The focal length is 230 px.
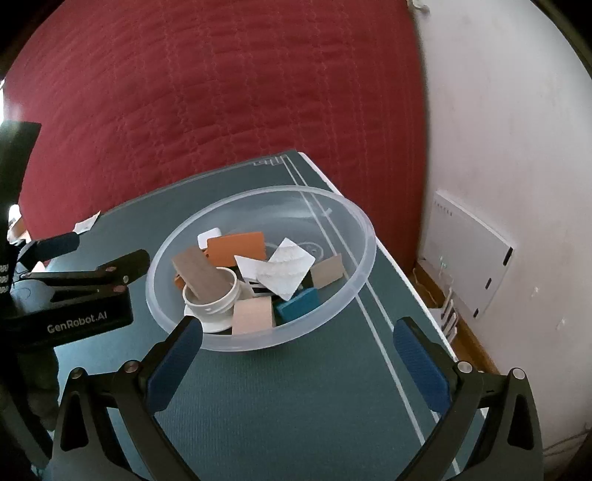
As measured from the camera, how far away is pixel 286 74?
1.566 feet

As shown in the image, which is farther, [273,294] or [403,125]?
[403,125]

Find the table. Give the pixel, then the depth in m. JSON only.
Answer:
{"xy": [281, 414], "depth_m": 0.117}

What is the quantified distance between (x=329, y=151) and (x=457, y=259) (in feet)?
1.959

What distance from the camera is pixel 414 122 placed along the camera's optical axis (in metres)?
0.619

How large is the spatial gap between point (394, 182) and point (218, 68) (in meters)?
0.673

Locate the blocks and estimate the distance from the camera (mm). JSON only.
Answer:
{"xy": [254, 315], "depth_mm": 161}

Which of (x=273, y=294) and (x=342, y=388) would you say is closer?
(x=342, y=388)

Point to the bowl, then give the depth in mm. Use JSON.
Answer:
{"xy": [355, 285], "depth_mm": 151}

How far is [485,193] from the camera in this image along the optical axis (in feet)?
1.650

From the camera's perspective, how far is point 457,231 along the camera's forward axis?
667 millimetres

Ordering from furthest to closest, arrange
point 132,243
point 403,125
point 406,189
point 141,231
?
point 406,189 > point 403,125 > point 141,231 > point 132,243

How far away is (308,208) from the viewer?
27.9 cm

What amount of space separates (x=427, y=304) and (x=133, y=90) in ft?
4.386

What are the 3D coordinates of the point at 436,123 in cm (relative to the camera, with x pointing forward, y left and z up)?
(59.6, -48.8, 45.2)

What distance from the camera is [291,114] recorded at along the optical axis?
1.798 ft

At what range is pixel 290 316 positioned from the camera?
160mm

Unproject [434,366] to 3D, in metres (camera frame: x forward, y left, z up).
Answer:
(0.064, -0.050, -0.041)

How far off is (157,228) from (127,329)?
0.216 m

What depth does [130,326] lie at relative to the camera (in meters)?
0.183
